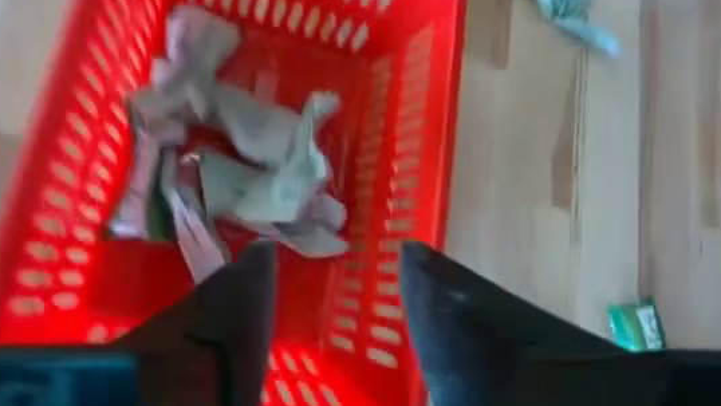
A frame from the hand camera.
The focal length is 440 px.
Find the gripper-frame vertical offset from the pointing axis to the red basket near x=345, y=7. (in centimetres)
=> 6.3 up
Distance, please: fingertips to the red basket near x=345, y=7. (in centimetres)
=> 10.5
